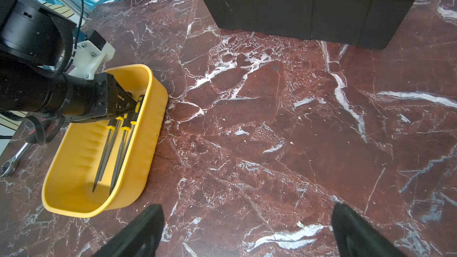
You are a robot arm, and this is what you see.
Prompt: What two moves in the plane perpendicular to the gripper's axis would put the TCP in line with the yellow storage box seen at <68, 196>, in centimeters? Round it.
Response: left 31 centimeters, then down 17 centimeters

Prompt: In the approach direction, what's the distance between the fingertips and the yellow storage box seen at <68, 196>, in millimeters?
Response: 148 millimeters

